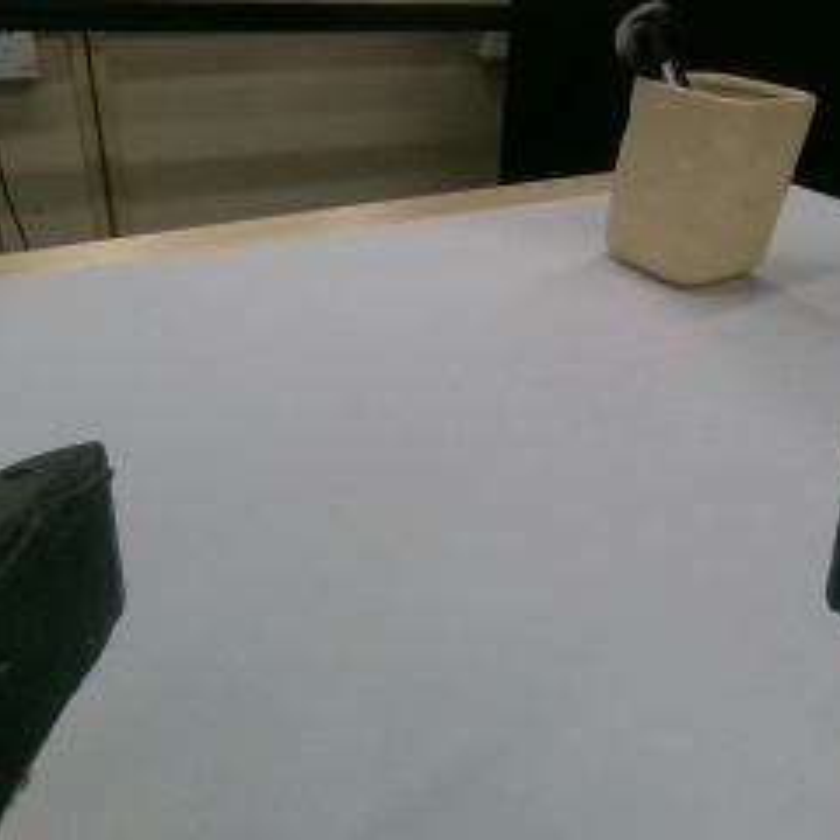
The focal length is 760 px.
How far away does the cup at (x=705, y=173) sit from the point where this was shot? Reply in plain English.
Around 41.9 cm.
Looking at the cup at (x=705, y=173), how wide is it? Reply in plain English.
9.7 cm, roughly.
